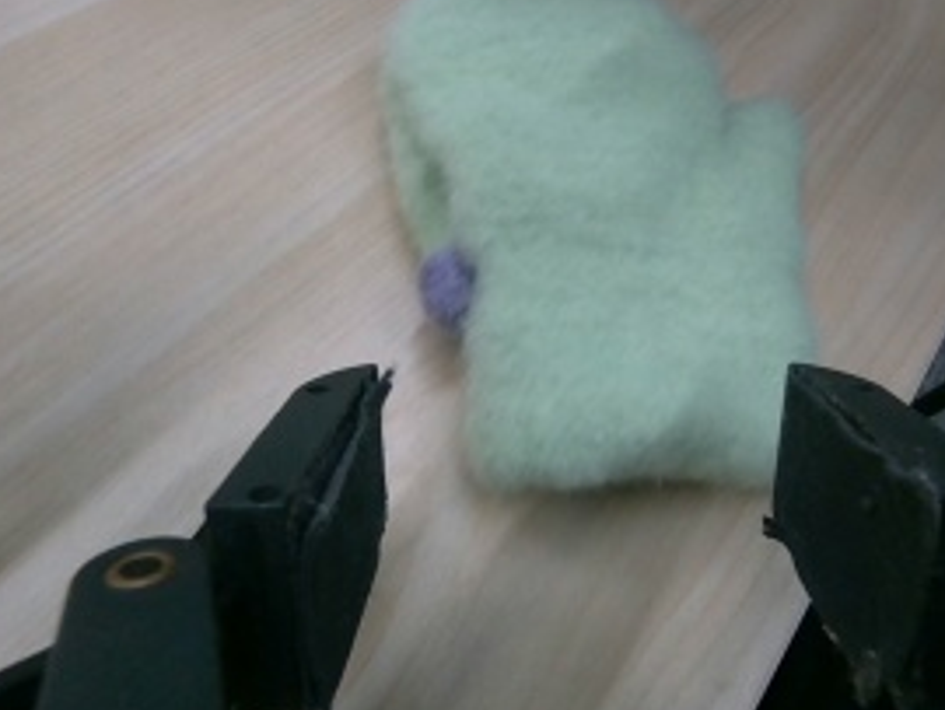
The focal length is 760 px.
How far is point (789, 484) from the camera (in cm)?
9.5
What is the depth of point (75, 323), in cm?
12.9
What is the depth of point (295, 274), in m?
0.141
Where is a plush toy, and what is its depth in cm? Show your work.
Pixel: (600, 183)
Endpoints: (416, 244), (796, 219)
Apparent span = √((796 − 416)² + (244 − 219)²) = 381 px
Physical span ≈ 7.1 cm
Distance from the camera = focal length × physical span / apparent span = 760 × 7.1 / 381 = 14.2 cm
